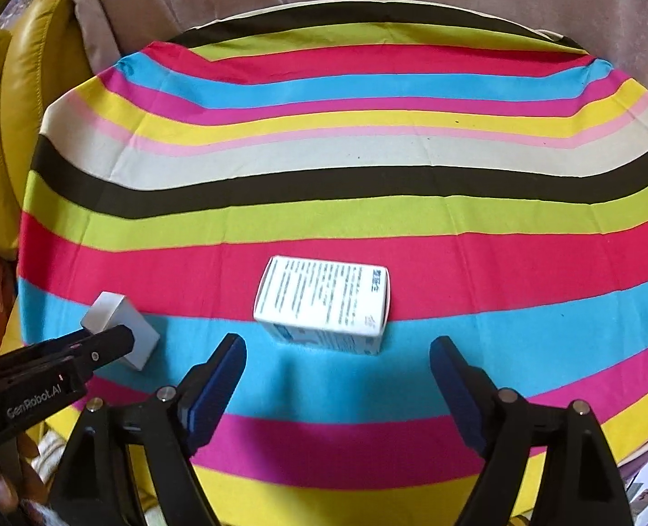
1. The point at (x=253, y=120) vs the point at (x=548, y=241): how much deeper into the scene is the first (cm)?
15 cm
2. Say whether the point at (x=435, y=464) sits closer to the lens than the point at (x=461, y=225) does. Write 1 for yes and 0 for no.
1
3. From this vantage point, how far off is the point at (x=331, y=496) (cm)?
12 cm
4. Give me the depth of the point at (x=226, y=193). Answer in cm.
26 cm
